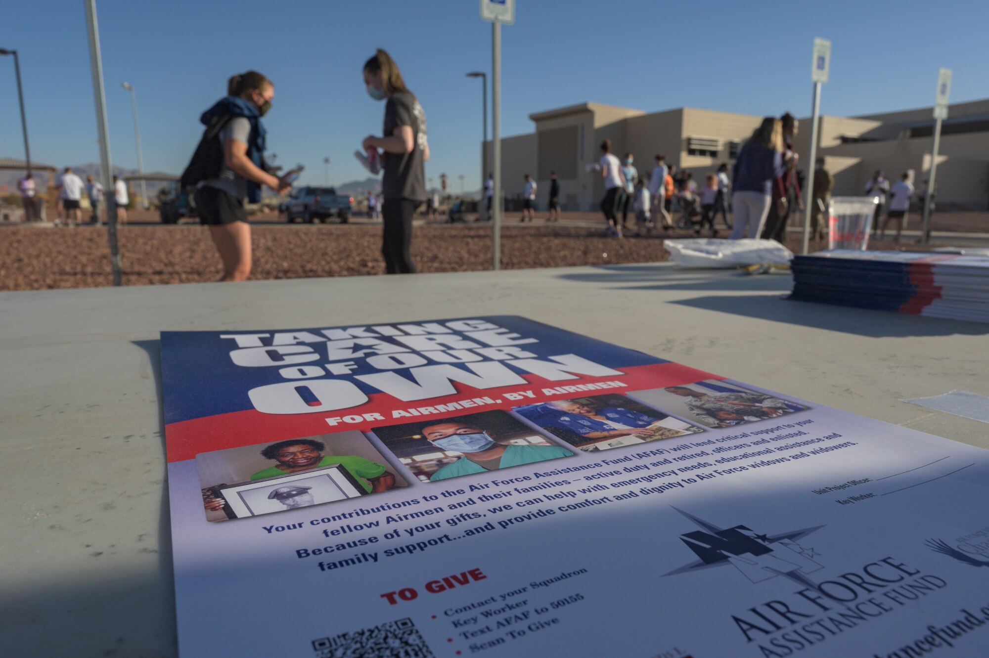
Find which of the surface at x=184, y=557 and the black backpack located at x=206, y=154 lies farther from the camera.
black backpack located at x=206, y=154

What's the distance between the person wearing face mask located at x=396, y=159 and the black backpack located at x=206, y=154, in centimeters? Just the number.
102.9

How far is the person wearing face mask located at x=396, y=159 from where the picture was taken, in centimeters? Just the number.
439.2

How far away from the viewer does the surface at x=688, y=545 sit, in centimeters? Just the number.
154.9

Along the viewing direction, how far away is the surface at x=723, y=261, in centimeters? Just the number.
493.5

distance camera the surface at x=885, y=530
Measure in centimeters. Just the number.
158.4

